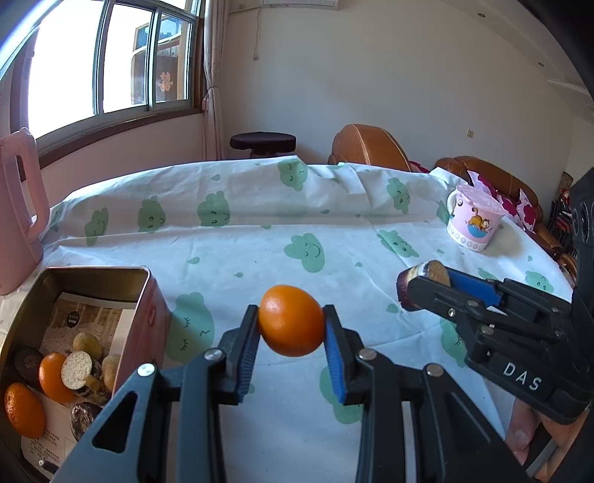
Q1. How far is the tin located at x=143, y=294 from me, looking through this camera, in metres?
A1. 0.125 m

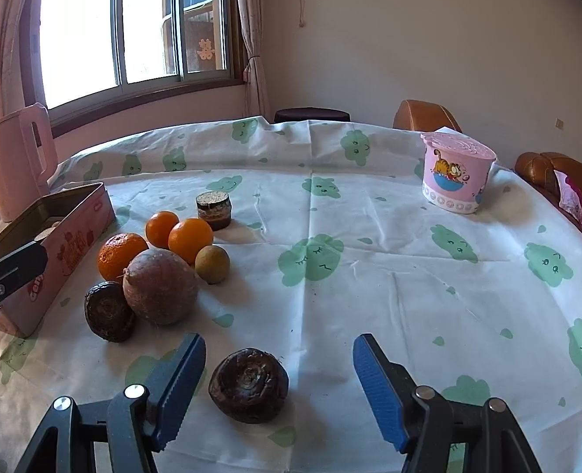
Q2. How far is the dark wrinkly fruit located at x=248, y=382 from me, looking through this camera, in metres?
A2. 0.107 m

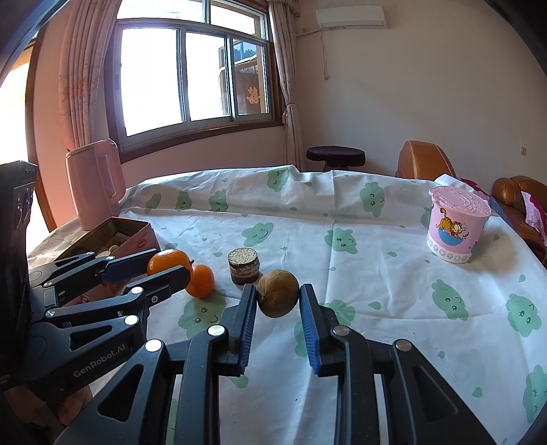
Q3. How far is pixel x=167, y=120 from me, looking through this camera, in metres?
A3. 1.193 m

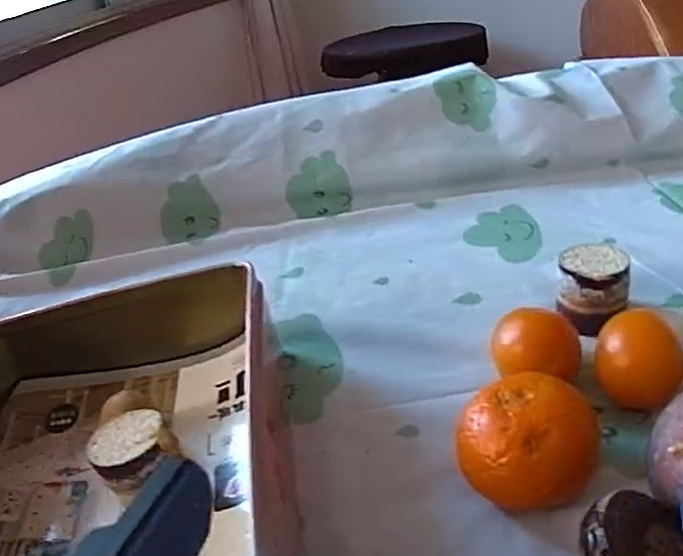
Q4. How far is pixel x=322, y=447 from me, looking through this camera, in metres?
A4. 0.226 m

